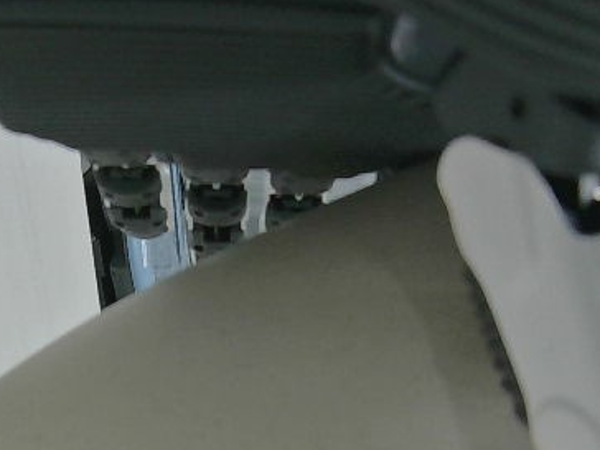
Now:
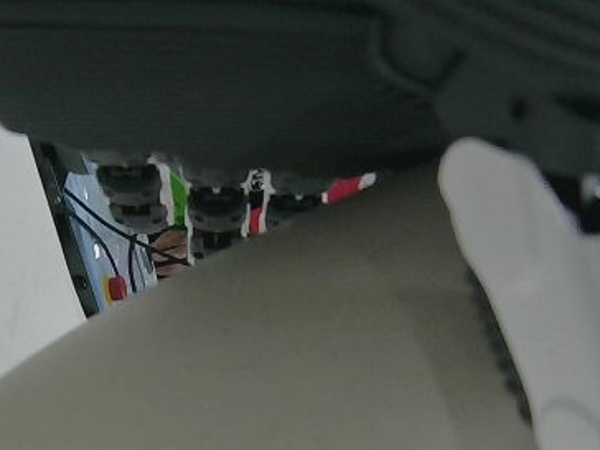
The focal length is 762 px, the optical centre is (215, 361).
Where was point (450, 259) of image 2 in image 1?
moved
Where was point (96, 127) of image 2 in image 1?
on the gripper
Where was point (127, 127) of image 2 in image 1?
on the gripper
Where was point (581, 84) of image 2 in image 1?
on the gripper
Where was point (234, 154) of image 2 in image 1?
on the gripper
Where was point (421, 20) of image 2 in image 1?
on the gripper
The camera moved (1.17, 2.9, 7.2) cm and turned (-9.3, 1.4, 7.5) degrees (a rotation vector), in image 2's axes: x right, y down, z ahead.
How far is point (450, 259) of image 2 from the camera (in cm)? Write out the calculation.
In image 1: it moved, so can't triangulate
Depth ≈ 10.4 cm
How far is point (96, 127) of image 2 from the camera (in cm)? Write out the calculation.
In image 1: it moves with the camera, so can't triangulate
Depth ≈ 9.3 cm
